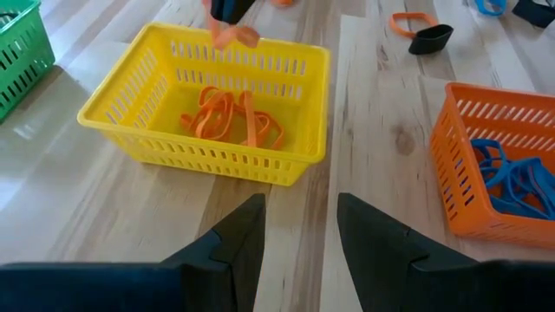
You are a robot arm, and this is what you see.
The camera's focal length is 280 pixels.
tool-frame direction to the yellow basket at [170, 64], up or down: Up.
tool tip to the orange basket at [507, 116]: 21.8 centimeters.
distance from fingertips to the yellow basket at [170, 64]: 20.3 centimeters.
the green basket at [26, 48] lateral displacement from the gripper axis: Left by 22.5 centimeters.
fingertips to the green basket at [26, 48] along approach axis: 15.6 centimeters.
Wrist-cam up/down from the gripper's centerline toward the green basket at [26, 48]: Up.
